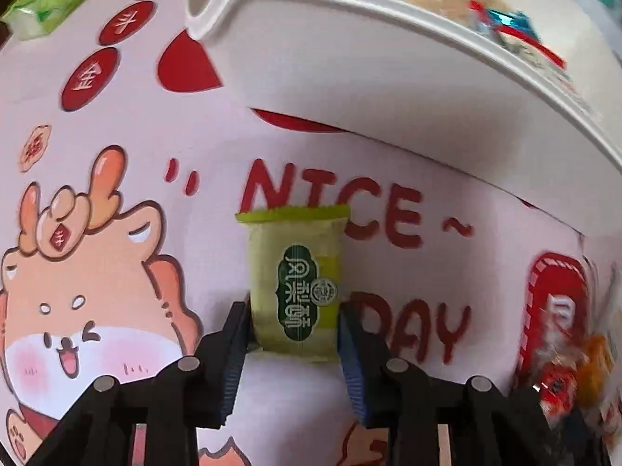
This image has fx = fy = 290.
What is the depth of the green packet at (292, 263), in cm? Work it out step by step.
Physical span: about 5.7 cm
Opposite edges: (292, 206), (292, 354)
Span in pixels = 354 - 206 = 148 px
Distance from the camera = focal length * physical span / span in pixels = 290 * 5.7 / 148 = 11.2 cm
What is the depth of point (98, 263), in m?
0.13
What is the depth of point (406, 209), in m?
0.13
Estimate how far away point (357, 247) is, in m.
0.12
